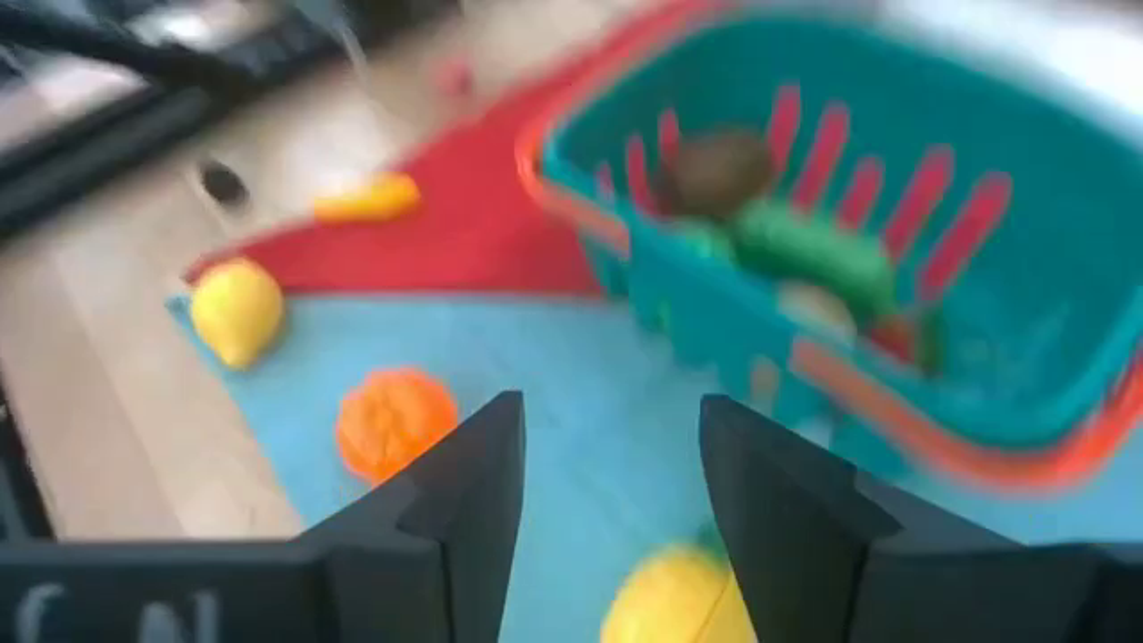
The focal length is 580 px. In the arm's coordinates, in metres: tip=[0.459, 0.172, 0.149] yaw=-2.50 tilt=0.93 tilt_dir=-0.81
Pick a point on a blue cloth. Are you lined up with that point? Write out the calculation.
Blue cloth: pixel (617, 502)
Where the gripper would land if lowered vertically: (653, 549)
Offset right in the picture ≈ -0.015 m
Offset up in the picture ≈ 0.025 m
Picture right, in the arm's axes = (cos(yaw), sin(yaw)) = (cos(-2.50), sin(-2.50)) = (-0.801, -0.598)
Picture up, in the arm's axes = (-sin(yaw), cos(yaw)) = (0.598, -0.801)
Move = offset right * picture right + offset up * picture up = -0.015 * (-0.801, -0.598) + 0.025 * (0.598, -0.801) = (0.027, -0.011) m
Target = tip + move = (0.459, 0.172) + (0.027, -0.011) = (0.486, 0.161) m
Length of the move = sqrt(0.027^2 + (-0.011)^2) = 0.029 m
Lined up (within 0.02 m)? 0.029 >= 0.02, so no
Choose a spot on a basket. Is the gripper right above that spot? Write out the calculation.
Basket: pixel (942, 161)
Where the gripper would land if lowered vertically: (653, 549)
Offset right in the picture ≈ 0.147 m
Offset up in the picture ≈ 0.165 m
Picture right, in the arm's axes = (cos(yaw), sin(yaw)) = (cos(-2.50), sin(-2.50)) = (-0.801, -0.598)
Picture up, in the arm's axes = (-sin(yaw), cos(yaw)) = (0.598, -0.801)
Move = offset right * picture right + offset up * picture up = 0.147 * (-0.801, -0.598) + 0.165 * (0.598, -0.801) = (-0.019, -0.220) m
Target = tip + move = (0.459, 0.172) + (-0.019, -0.220) = (0.440, -0.048) m
Length of the move = sqrt((-0.019)^2 + (-0.220)^2) = 0.221 m
Lined up (within 0.02 m)? 0.221 >= 0.02, so no
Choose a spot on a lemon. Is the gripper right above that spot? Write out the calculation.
Lemon: pixel (236, 297)
Where the gripper would land if lowered vertically: (653, 549)
Offset right in the picture ≈ -0.205 m
Offset up in the picture ≈ 0.126 m
Picture right, in the arm's axes = (cos(yaw), sin(yaw)) = (cos(-2.50), sin(-2.50)) = (-0.801, -0.598)
Picture up, in the arm's axes = (-sin(yaw), cos(yaw)) = (0.598, -0.801)
Move = offset right * picture right + offset up * picture up = -0.205 * (-0.801, -0.598) + 0.126 * (0.598, -0.801) = (0.240, 0.022) m
Target = tip + move = (0.459, 0.172) + (0.240, 0.022) = (0.699, 0.194) m
Length of the move = sqrt(0.240^2 + 0.022^2) = 0.241 m
Lined up (within 0.02 m)? 0.241 >= 0.02, so no
